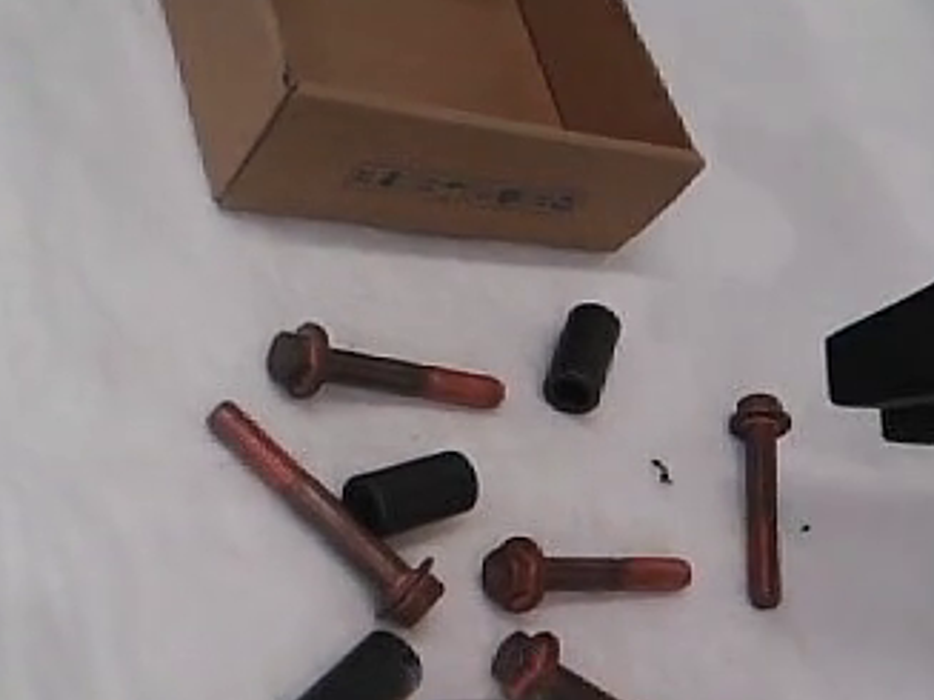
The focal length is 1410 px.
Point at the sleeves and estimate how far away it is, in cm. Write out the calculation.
Location: (409, 492)
Opposite edges: (350, 513), (474, 478)
Apparent span = √((474 - 350)² + (513 - 478)²) = 129 px
Real span ≈ 3.5 cm
Distance from the camera = focal length × real span / apparent span = 1410 × 3.5 / 129 = 38.3 cm
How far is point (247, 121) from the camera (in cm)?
36.9
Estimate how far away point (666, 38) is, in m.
0.554
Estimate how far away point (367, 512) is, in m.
0.358
